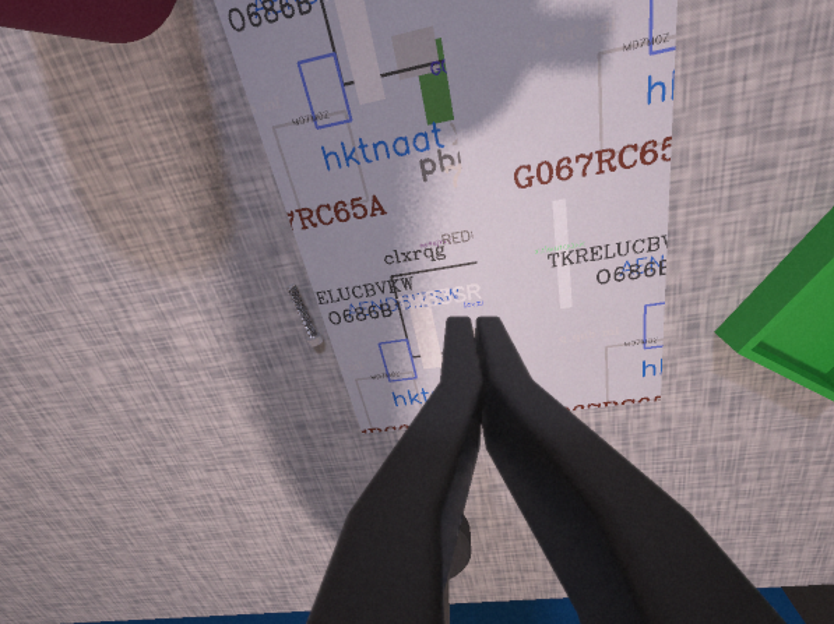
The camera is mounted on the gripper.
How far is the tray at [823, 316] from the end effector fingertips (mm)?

The distance separating the tray from the fingertips is 270 millimeters.

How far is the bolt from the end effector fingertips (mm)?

The distance separating the bolt from the fingertips is 187 millimeters.

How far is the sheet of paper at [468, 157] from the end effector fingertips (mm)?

The distance separating the sheet of paper from the fingertips is 152 millimeters.

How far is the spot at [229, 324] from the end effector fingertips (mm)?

The distance separating the spot at [229, 324] from the fingertips is 228 millimeters.

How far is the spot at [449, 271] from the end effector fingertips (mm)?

The distance separating the spot at [449, 271] from the fingertips is 156 millimeters.

